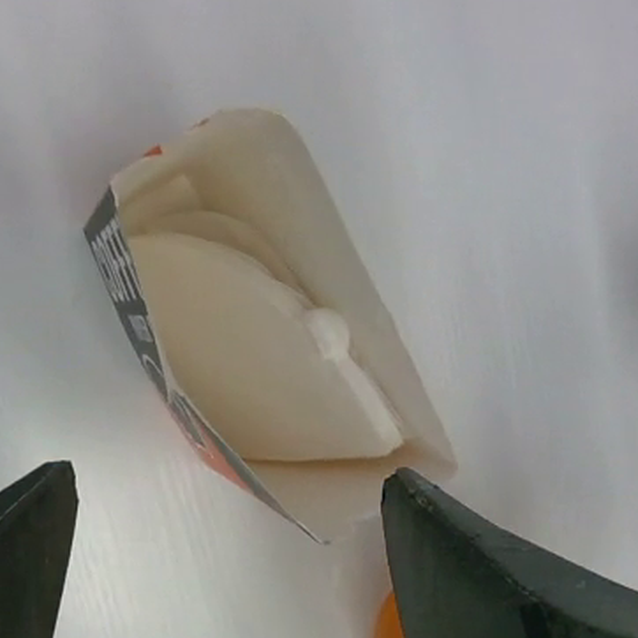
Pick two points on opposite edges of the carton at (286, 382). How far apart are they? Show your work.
True size ≈ 13.4 cm
Endpoints: (168, 143), (357, 524)
Apparent size = √((357 − 168)² + (524 − 143)²) = 425 px
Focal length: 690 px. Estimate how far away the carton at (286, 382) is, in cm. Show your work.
Depth = focal length × true size ÷ apparent size = 690 × 13.4 ÷ 425 = 21.8 cm
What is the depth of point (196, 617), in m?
0.350
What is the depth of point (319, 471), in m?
0.248
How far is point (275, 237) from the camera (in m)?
0.232
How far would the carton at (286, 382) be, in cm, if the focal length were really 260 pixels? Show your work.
Depth = focal length × true size ÷ apparent size = 260 × 13.4 ÷ 425 = 8.2 cm
